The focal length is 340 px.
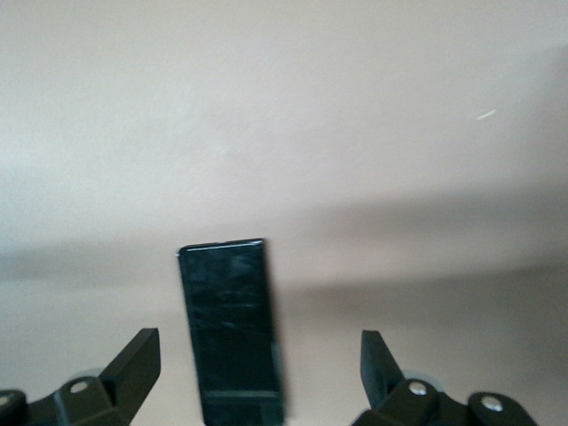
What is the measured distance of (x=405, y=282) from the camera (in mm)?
263

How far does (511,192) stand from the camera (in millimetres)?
246

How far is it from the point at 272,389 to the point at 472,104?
27.0cm

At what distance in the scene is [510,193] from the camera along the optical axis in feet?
0.808

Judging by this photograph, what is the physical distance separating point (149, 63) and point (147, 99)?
0.028 metres

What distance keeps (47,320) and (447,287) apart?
34.4 cm

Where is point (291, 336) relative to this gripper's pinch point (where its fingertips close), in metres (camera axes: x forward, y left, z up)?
(0.116, -0.015, -0.040)

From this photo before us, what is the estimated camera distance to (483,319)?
25.9 centimetres

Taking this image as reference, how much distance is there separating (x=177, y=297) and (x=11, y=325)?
16.5cm

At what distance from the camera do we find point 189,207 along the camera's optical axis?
27.8 centimetres

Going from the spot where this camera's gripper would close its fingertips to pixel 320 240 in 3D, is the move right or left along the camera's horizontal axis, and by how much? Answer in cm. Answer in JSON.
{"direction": "right", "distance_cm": 3.8}

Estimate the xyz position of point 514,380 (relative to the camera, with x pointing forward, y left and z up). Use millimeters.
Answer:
(261, -175, -127)

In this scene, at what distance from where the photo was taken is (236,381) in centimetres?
28.8

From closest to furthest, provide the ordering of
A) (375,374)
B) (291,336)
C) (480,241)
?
1. (375,374)
2. (480,241)
3. (291,336)

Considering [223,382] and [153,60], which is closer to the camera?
[153,60]

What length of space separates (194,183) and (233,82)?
0.084 m

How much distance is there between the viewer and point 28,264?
30.3 cm

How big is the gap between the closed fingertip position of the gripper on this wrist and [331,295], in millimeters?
118

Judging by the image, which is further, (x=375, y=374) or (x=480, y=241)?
(x=480, y=241)

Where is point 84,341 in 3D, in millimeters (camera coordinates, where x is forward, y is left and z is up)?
(304, 180, -114)

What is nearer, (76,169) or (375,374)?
(375,374)

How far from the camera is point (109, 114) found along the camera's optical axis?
0.278m

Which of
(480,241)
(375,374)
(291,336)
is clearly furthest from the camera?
(291,336)

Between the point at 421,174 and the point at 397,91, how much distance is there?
0.063 metres

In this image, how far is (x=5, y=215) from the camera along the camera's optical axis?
0.300 meters

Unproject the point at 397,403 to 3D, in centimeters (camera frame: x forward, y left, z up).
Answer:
(9.9, -3.2, -5.5)

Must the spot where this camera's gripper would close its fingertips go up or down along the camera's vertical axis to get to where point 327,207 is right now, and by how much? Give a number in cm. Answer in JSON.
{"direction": "up", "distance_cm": 6.5}
